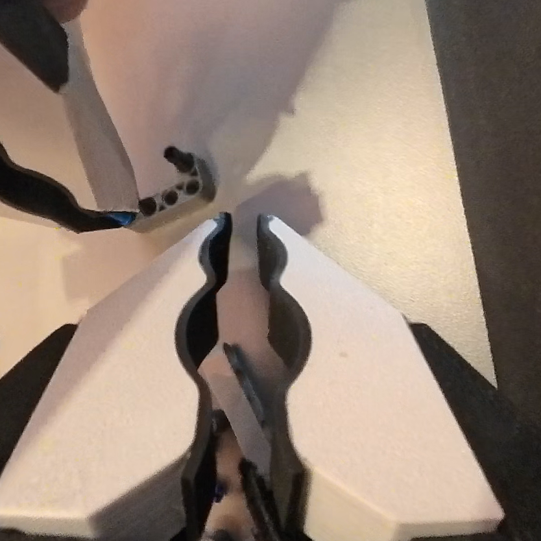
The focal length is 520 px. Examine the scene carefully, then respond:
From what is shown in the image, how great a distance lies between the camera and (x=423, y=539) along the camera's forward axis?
63mm

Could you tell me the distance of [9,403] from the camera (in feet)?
0.253

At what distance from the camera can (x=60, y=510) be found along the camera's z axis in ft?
0.205

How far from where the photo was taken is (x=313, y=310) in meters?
0.098

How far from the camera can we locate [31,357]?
8.5cm

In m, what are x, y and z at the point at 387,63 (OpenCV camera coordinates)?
(0.032, -0.057, 0.148)

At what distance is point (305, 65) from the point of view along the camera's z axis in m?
0.158

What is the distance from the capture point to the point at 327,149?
15.1cm

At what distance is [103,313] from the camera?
9.6 centimetres

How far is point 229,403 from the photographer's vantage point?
5.80 inches

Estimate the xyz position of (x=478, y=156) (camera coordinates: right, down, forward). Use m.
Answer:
(0.048, -0.026, 0.125)
